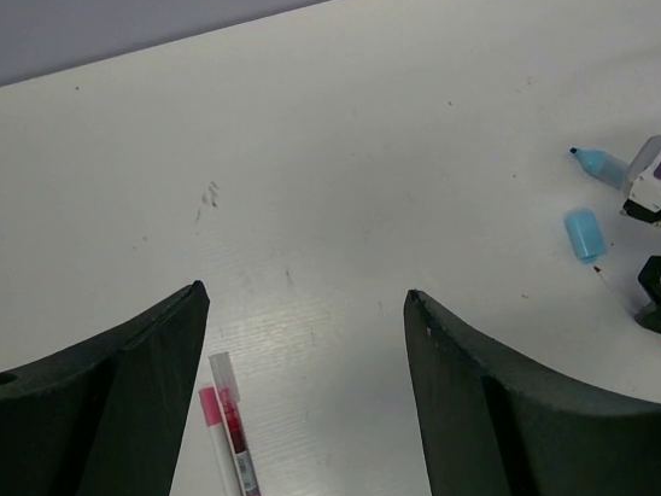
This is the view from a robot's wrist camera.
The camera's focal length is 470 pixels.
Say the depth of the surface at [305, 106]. Somewhere near 45.8 cm.
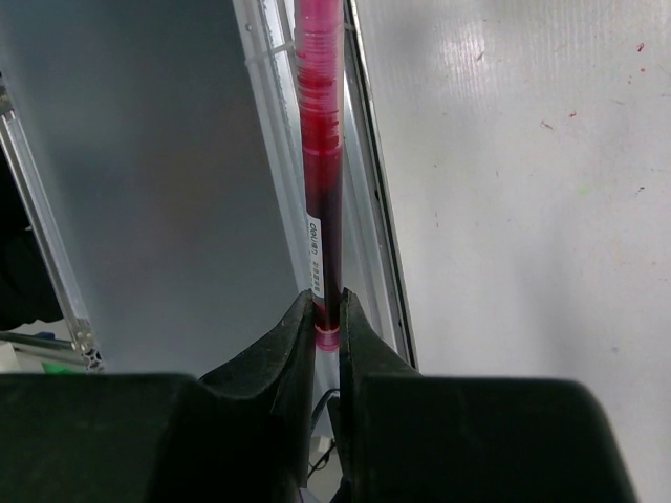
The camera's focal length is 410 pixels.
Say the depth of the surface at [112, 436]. Somewhere near 3.1 cm.
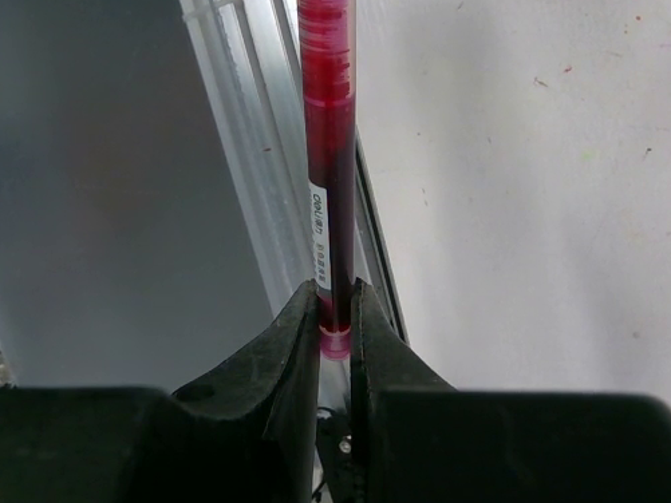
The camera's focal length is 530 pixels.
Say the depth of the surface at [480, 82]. Somewhere near 27.7 cm.
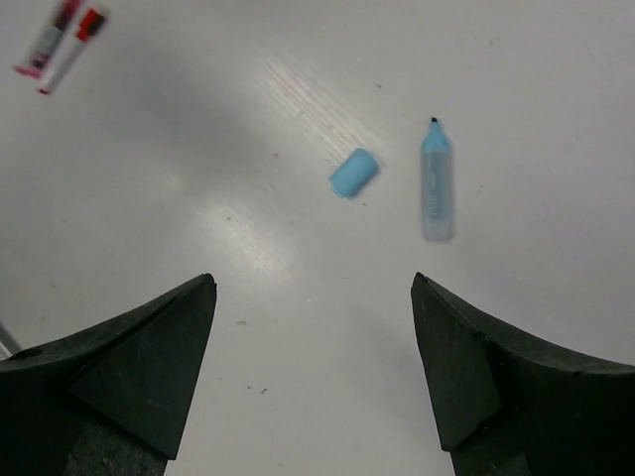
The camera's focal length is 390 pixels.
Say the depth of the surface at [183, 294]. Somewhere near 11.9 cm.
